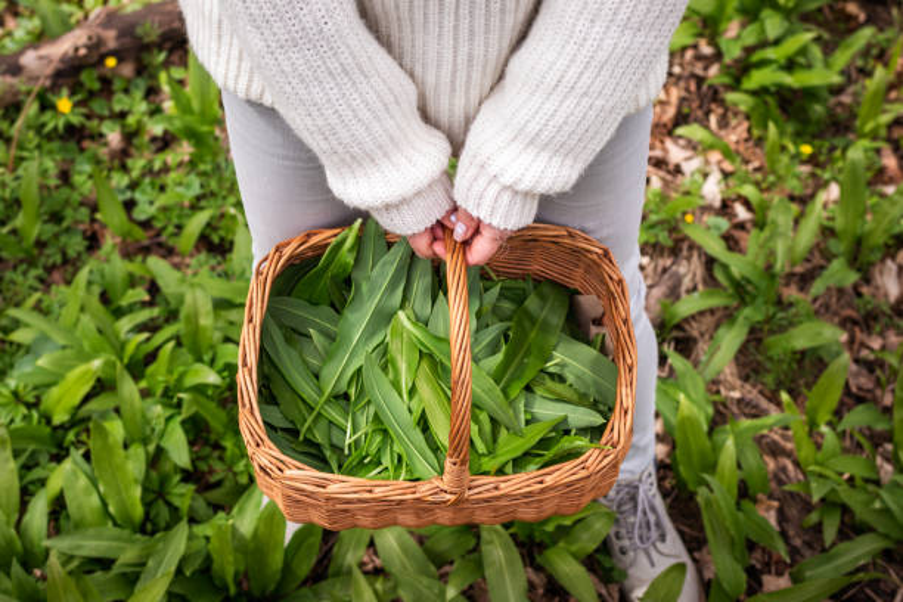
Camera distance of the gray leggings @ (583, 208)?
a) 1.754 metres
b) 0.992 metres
b)
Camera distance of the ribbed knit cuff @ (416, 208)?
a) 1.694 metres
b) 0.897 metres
b)
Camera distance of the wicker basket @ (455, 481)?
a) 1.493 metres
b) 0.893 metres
b)
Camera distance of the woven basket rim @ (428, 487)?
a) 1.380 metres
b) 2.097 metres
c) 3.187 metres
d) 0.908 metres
d)
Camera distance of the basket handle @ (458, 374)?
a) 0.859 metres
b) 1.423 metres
a)
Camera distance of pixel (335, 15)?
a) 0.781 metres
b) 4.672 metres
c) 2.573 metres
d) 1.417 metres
a)
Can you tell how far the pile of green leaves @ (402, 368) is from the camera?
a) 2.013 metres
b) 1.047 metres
b)
